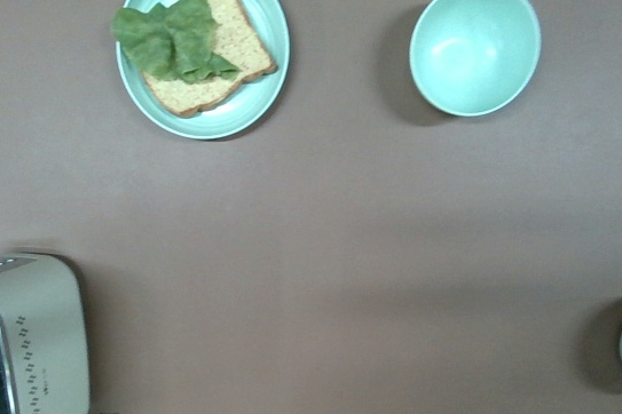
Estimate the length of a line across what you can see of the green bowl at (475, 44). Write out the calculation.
Actual size: about 13.5 cm
Opposite edges: (410, 56), (538, 56)
Apparent size = 538 - 410 = 128 px
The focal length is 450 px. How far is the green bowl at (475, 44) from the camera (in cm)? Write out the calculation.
Distance from the camera = focal length * actual size / apparent size = 450 * 13.5 / 128 = 47.5 cm
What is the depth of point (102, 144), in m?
0.556
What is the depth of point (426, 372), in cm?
60.5
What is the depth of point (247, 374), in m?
0.616
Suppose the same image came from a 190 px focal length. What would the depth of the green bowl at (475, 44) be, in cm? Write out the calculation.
Distance from the camera = focal length * actual size / apparent size = 190 * 13.5 / 128 = 20.0 cm
